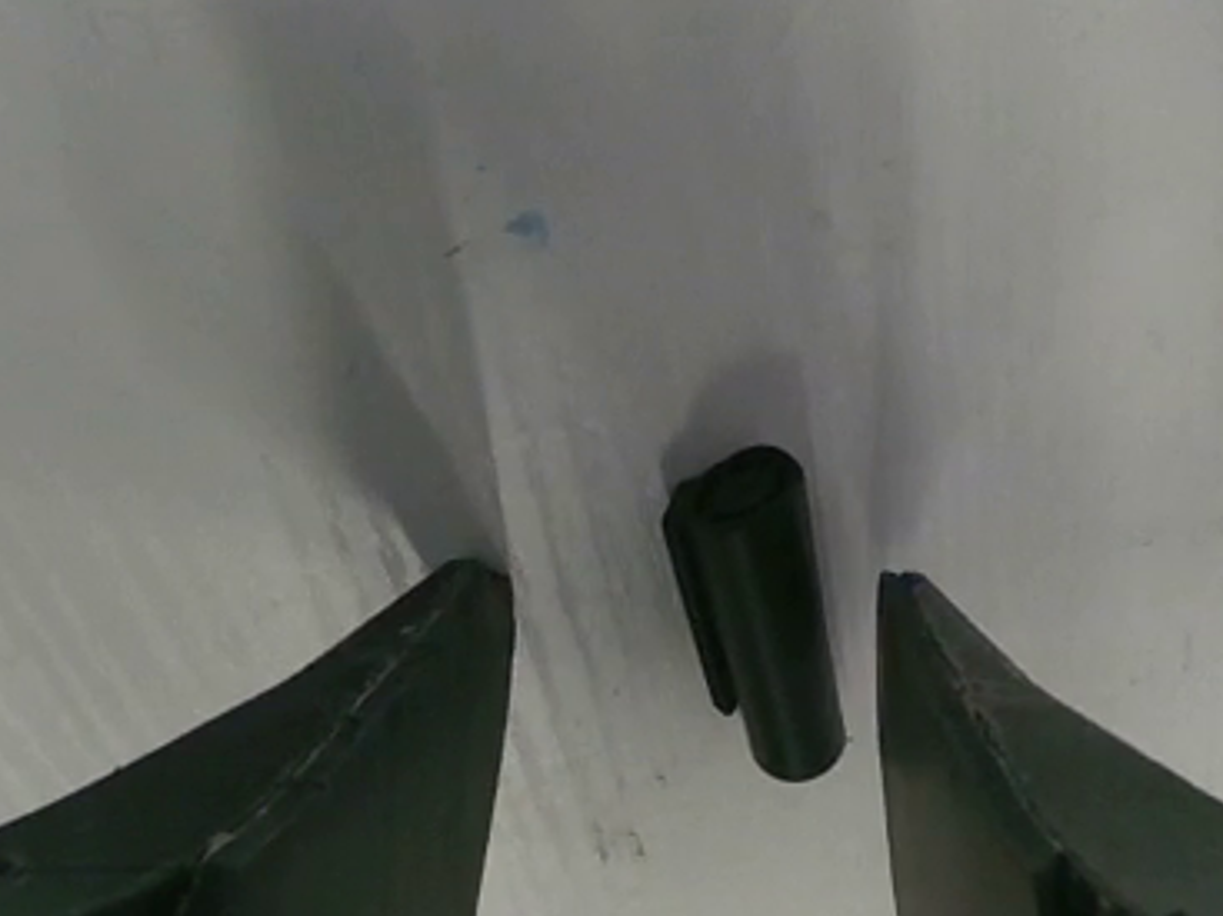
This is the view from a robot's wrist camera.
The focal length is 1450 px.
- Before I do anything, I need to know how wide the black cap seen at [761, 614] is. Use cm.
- 1.4 cm.
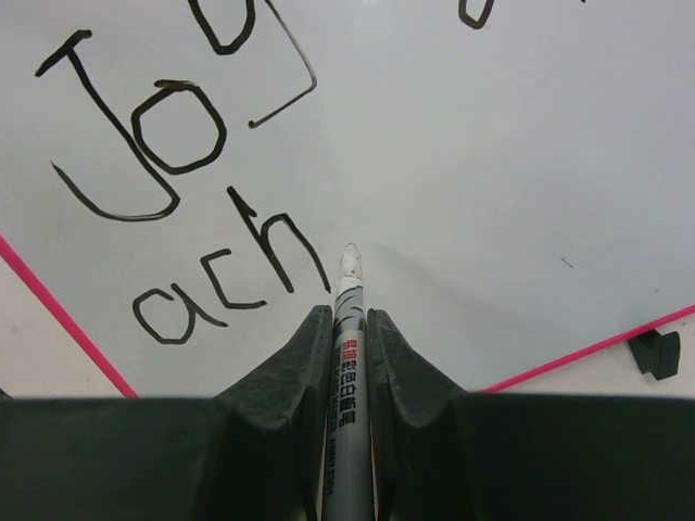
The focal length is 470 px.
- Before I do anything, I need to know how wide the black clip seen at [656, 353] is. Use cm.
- 2.8 cm.
